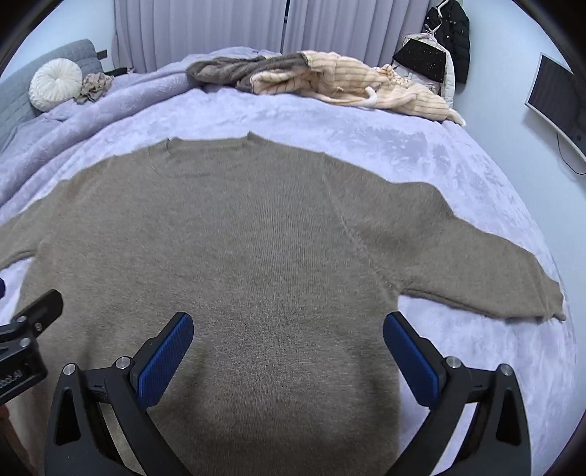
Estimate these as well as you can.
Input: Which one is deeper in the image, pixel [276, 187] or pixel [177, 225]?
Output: pixel [276, 187]
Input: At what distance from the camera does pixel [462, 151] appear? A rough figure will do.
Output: 358 millimeters
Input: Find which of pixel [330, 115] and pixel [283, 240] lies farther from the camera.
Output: pixel [330, 115]
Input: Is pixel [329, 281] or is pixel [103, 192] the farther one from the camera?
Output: pixel [103, 192]
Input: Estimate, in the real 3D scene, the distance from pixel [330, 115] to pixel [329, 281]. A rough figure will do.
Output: 308 millimeters
